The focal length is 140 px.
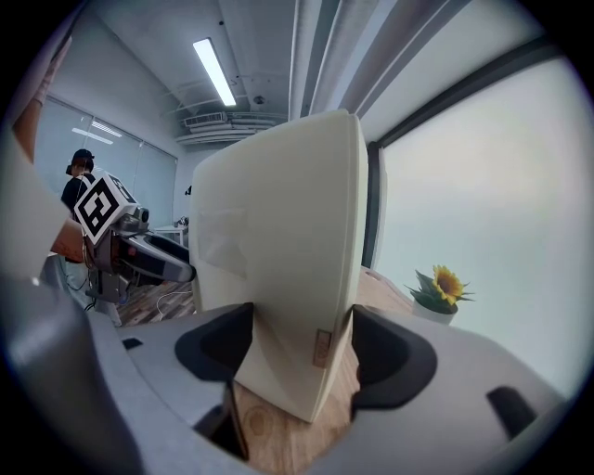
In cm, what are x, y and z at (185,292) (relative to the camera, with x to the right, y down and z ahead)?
(-154.1, 77.0, 150.6)

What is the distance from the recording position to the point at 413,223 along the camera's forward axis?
2.650 feet

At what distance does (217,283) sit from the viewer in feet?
0.39

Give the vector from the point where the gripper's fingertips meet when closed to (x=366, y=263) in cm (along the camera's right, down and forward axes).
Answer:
(62.9, 21.5, 113.1)

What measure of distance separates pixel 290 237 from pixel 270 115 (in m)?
3.47

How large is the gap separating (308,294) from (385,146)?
59.67 inches

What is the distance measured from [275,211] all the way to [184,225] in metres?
2.87

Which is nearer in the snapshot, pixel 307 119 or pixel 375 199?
pixel 307 119

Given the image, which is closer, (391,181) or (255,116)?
(391,181)

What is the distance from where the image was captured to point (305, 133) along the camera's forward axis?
7.8cm

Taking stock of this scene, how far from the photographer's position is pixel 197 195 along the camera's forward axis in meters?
0.13

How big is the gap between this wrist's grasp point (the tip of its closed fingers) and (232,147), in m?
0.14

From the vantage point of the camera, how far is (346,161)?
0.227 ft

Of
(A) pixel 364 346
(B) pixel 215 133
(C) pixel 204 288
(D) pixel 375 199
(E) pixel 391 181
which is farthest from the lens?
(B) pixel 215 133

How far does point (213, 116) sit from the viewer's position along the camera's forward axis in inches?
82.14

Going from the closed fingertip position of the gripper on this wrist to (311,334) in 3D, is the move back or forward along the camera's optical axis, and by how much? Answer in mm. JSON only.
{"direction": "back", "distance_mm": 24}

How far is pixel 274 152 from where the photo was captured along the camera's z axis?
0.09 meters

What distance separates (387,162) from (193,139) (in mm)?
3810

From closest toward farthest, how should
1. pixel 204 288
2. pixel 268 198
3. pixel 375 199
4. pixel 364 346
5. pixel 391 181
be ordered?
pixel 364 346 → pixel 268 198 → pixel 204 288 → pixel 391 181 → pixel 375 199

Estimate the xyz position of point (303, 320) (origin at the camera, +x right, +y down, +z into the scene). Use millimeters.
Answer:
(2, 57, 85)

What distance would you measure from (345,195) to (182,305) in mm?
1999

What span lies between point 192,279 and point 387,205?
4.409 feet

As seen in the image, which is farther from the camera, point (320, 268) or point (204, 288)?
point (204, 288)

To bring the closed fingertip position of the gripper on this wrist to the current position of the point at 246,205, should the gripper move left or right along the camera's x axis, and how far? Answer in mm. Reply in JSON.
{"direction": "left", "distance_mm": 34}

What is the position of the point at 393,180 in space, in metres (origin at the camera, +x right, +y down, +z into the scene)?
(0.784, -0.460, 1.002)

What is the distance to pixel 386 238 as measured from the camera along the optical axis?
1.10m

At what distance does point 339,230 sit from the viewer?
7.4 cm
